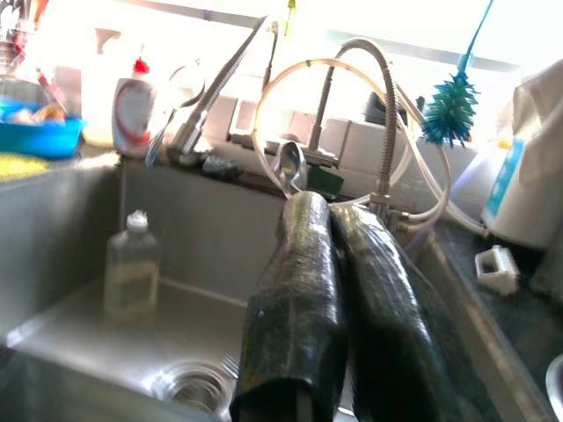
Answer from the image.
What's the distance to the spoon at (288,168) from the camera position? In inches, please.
21.5 inches
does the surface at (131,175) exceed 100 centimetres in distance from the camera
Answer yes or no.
no
